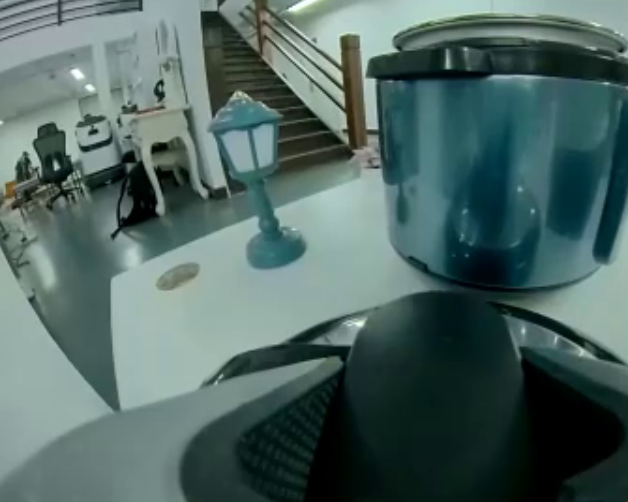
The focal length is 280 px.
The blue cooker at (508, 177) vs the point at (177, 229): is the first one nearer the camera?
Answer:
yes
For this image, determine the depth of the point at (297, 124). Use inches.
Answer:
about 122.8 in
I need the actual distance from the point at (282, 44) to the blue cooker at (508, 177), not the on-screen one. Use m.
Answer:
about 4.721 m
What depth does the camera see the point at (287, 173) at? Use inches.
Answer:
about 109.6 in
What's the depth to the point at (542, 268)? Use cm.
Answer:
about 15.9 cm
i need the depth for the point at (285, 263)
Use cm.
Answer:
about 34.9 cm
